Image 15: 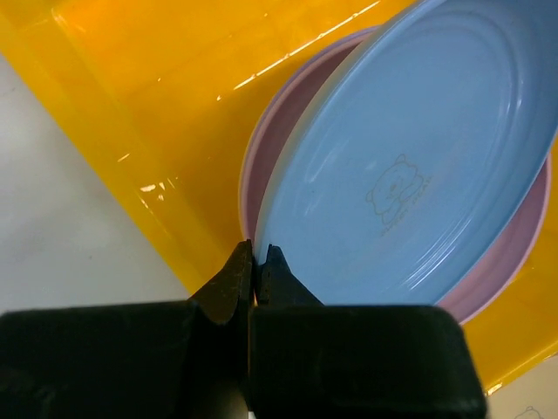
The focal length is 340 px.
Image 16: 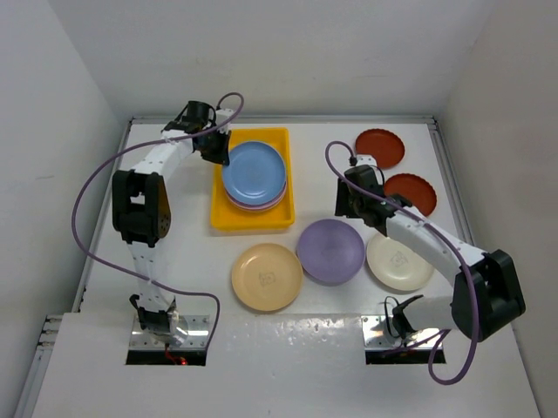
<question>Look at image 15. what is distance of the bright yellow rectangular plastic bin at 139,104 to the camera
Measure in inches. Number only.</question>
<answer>8.3</answer>
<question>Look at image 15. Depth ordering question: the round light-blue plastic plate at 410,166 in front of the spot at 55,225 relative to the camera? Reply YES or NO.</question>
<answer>YES</answer>
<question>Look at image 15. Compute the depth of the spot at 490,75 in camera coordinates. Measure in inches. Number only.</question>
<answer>6.5</answer>
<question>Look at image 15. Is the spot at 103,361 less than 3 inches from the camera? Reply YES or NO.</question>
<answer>YES</answer>
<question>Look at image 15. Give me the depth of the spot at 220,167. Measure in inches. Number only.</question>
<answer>9.0</answer>
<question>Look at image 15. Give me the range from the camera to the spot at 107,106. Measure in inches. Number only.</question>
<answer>7.6</answer>
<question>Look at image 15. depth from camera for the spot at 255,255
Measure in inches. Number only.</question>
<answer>5.0</answer>
